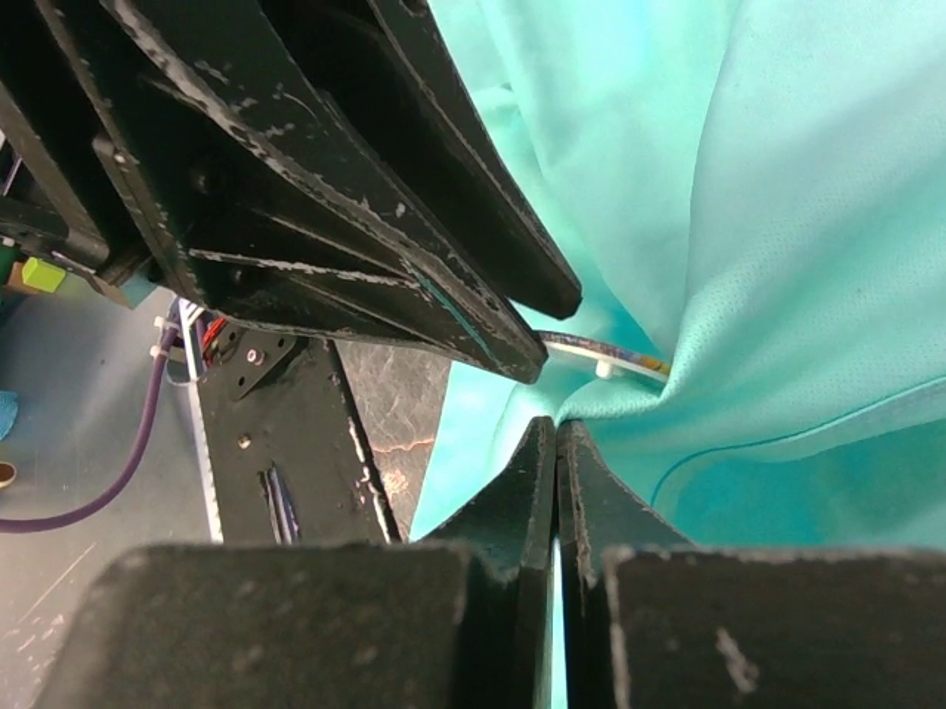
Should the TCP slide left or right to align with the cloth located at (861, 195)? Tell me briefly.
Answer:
Should be right.
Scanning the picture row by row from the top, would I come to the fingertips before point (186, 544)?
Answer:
Yes.
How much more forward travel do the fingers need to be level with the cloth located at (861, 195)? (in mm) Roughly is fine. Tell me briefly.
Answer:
65 mm in the pointing direction.
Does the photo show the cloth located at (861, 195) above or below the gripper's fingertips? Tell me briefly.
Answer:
In the photo, the cloth located at (861, 195) is above the gripper's fingertips.
